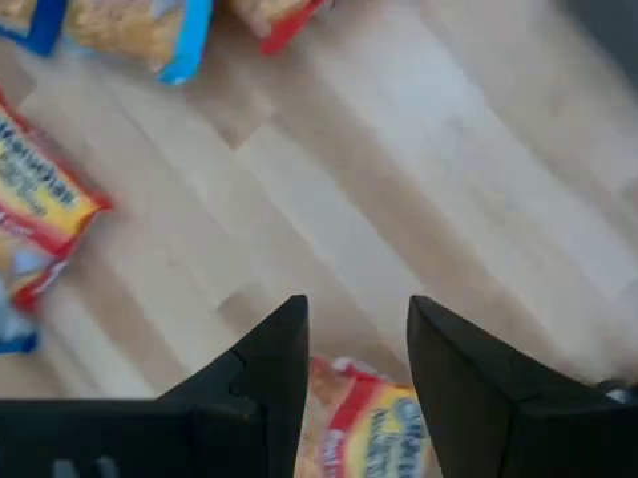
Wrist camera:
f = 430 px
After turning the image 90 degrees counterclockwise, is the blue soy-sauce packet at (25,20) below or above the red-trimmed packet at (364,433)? below
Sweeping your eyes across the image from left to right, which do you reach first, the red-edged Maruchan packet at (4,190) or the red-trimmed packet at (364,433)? the red-edged Maruchan packet
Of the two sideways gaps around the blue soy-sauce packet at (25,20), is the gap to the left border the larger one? no
